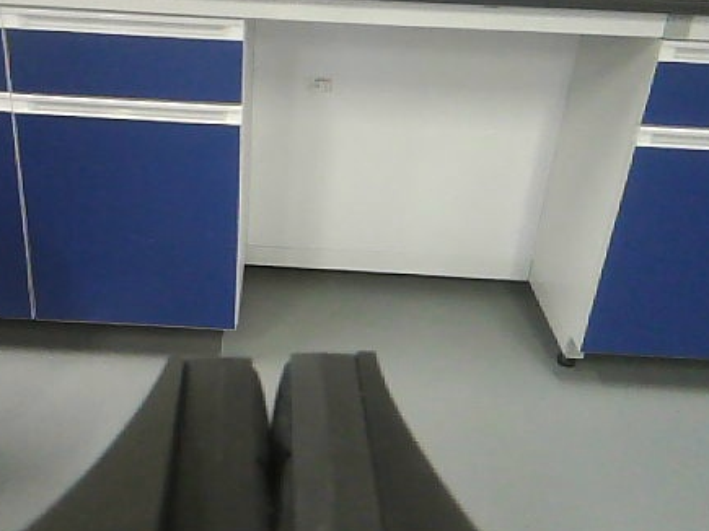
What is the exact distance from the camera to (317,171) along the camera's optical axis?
173.0cm

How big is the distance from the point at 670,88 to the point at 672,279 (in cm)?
35.6

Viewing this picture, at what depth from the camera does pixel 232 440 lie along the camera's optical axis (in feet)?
0.301

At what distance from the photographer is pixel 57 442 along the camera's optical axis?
1319mm

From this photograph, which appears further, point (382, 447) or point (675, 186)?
point (675, 186)

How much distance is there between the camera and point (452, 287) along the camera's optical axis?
1877 millimetres

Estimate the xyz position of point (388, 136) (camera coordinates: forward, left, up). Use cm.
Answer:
(169.6, -7.2, 27.3)

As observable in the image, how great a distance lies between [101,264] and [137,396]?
9.74 inches

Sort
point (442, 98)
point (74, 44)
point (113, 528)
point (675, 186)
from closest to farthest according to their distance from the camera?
point (113, 528), point (74, 44), point (675, 186), point (442, 98)

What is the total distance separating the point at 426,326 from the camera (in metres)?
1.731

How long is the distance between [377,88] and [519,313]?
1.906ft

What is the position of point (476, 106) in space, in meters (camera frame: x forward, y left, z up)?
(1.674, -0.251, 0.328)

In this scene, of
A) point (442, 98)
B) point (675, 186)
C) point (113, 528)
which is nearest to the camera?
point (113, 528)

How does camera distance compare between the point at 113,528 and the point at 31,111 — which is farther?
the point at 31,111

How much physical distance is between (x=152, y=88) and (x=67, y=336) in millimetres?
568

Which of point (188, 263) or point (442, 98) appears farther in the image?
point (442, 98)

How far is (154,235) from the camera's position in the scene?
140.9 centimetres

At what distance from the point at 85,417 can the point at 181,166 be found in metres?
0.466

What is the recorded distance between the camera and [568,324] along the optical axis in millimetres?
1641

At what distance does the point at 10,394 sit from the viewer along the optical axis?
140.3cm

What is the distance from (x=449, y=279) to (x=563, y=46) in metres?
0.579

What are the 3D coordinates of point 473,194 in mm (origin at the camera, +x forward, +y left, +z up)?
(1776, -257, 155)

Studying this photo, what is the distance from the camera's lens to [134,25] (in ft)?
3.990
